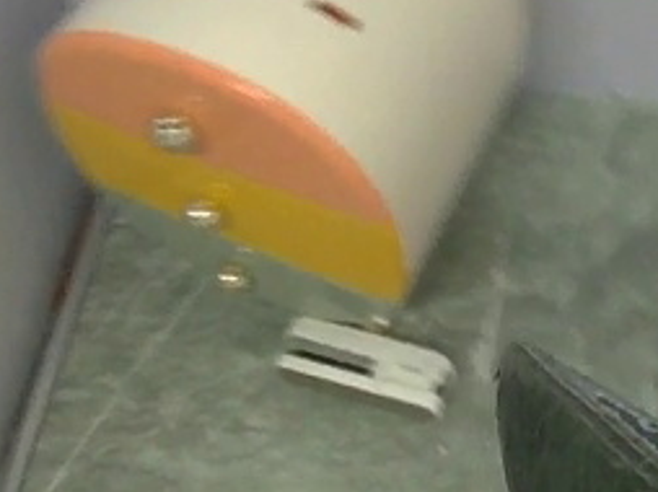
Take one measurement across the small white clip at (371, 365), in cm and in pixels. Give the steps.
Real size ≈ 10.3 cm
Edges: (286, 340), (445, 387)
Size in the image = √((445 - 286)² + (387 - 340)²) = 166 px
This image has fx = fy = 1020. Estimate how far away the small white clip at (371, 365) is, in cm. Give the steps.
Depth = focal length · real size / size in the image = 1020 · 10.3 / 166 = 63.3 cm
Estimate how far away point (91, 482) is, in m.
0.648
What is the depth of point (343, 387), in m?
0.624
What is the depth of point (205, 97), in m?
0.480
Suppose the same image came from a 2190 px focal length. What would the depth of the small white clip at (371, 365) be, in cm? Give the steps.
Depth = focal length · real size / size in the image = 2190 · 10.3 / 166 = 135.9 cm
